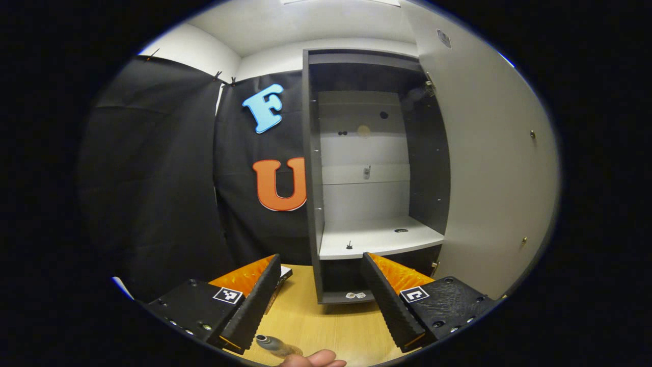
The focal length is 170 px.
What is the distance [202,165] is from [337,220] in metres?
0.754

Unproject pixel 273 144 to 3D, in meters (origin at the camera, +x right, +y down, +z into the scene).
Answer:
(-0.269, -0.243, 0.805)

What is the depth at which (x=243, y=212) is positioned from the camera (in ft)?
2.670

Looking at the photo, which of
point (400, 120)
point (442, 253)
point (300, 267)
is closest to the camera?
point (442, 253)

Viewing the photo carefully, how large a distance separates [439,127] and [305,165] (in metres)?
0.387

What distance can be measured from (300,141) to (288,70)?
1.947 feet

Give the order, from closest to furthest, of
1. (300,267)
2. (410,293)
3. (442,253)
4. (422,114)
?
(410,293), (442,253), (422,114), (300,267)

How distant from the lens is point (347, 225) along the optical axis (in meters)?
0.570

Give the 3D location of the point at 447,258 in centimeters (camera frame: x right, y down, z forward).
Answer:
(33.1, 22.3, 29.9)

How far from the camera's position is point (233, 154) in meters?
0.804

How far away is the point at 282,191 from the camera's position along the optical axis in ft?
2.635

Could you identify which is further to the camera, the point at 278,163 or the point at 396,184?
the point at 278,163

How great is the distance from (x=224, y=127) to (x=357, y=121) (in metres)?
0.766

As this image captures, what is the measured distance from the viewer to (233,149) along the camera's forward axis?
2.637 feet

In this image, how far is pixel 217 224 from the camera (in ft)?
2.451

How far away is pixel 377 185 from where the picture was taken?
1.961ft

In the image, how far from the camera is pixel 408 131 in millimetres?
552

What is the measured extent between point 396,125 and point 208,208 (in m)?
1.021

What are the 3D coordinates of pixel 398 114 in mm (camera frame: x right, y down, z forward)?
(311, -338, 578)

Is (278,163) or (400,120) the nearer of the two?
(400,120)

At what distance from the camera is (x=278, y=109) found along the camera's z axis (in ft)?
2.604

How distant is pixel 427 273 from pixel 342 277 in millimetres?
295

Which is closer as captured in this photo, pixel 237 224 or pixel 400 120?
pixel 400 120
